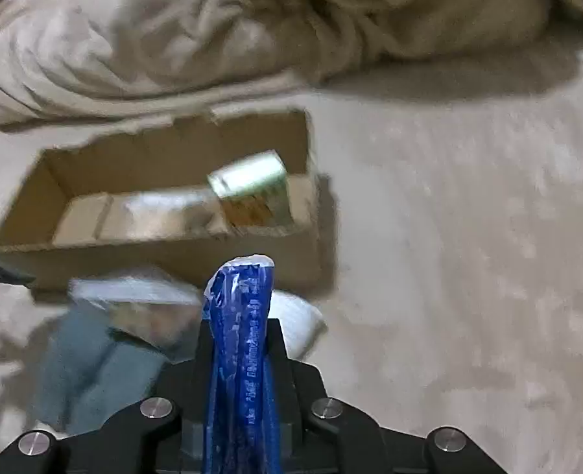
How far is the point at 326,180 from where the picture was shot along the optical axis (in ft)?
1.092

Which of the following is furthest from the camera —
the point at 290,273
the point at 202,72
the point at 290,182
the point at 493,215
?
the point at 202,72

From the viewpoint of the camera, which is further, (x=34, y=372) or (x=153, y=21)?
(x=153, y=21)

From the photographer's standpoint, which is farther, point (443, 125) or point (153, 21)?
point (153, 21)

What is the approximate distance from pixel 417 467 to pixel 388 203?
0.248 metres

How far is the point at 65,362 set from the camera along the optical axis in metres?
0.225

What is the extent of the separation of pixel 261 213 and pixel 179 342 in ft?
0.316

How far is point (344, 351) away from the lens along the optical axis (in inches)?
9.22

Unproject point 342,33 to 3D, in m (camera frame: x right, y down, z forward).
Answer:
(0.063, -0.225, 0.404)

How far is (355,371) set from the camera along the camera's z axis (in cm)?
22.5

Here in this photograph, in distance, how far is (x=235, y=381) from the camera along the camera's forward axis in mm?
103

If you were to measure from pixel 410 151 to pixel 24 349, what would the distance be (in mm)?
371

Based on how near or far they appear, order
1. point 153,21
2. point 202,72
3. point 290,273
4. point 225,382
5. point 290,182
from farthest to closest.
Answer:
point 202,72 → point 153,21 → point 290,182 → point 290,273 → point 225,382

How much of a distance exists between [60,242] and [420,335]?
31.4 centimetres

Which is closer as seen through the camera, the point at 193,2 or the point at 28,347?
the point at 28,347

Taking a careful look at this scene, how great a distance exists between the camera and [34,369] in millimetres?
256

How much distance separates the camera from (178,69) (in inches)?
16.91

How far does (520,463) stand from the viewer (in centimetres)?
16.7

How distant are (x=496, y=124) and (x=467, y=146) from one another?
0.169ft

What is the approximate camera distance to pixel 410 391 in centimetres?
20.9

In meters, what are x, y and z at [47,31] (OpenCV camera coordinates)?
(-0.351, -0.306, 0.451)

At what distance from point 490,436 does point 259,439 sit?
0.156 m

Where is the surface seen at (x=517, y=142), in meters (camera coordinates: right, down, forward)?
(0.212, -0.084, 0.322)
